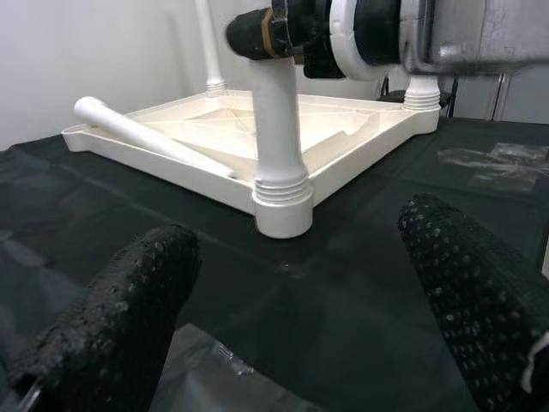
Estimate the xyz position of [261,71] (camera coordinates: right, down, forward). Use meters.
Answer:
(-0.011, -0.098, 0.254)

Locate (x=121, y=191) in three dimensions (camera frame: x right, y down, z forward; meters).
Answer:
(-0.202, -0.017, 0.449)

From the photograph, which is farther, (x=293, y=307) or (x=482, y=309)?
(x=293, y=307)

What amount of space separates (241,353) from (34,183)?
1.494 ft

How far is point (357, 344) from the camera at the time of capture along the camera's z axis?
214 millimetres

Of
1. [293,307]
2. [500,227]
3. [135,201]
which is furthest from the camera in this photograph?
[135,201]

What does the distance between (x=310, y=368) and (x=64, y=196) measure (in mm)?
404

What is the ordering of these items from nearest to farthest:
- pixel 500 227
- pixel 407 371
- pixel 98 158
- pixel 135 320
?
1. pixel 135 320
2. pixel 407 371
3. pixel 500 227
4. pixel 98 158

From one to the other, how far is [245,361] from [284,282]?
75 mm

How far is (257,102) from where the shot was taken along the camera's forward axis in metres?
0.273

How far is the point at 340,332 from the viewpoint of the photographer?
224 millimetres

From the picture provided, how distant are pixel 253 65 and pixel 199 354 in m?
0.204

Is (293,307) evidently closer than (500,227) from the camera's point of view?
Yes

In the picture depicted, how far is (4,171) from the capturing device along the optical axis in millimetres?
564

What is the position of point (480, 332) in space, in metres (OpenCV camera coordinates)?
(0.039, 0.024, 0.065)

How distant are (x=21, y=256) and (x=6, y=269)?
0.069ft

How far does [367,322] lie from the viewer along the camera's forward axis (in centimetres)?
22.9

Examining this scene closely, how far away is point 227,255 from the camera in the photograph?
1.012 feet

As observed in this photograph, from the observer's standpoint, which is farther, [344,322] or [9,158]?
[9,158]

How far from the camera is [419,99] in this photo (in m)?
0.540

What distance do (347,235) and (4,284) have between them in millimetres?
307

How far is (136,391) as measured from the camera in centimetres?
6.5

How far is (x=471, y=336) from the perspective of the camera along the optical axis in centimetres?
6.8
